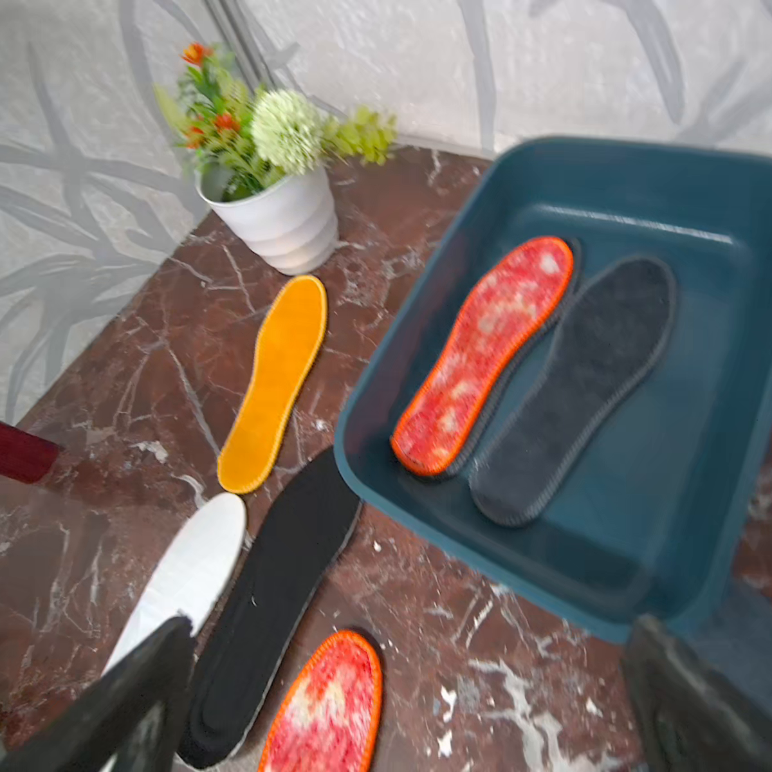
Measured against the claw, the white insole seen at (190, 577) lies left.
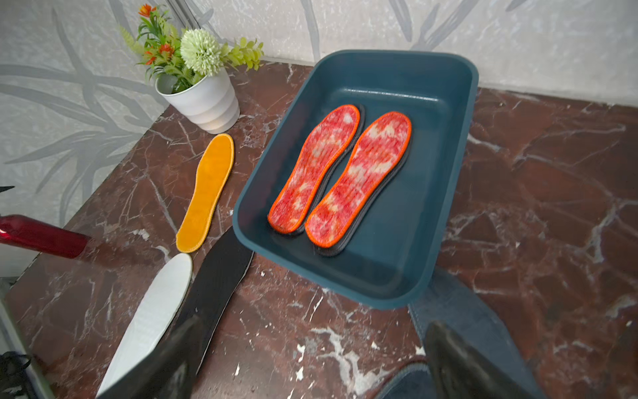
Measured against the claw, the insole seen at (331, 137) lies right.
